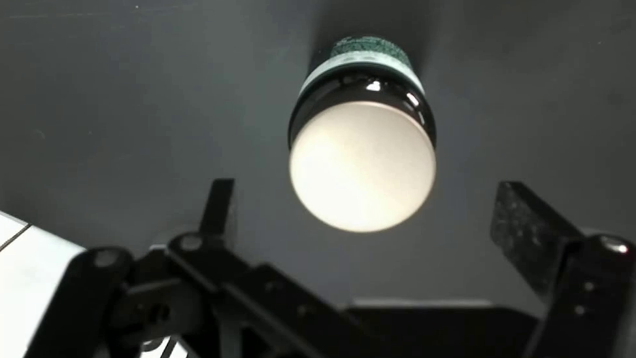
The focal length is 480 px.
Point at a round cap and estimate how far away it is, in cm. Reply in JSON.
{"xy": [361, 152], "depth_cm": 17.5}
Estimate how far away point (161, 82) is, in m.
0.31
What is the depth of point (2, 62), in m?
0.32
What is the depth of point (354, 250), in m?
0.34
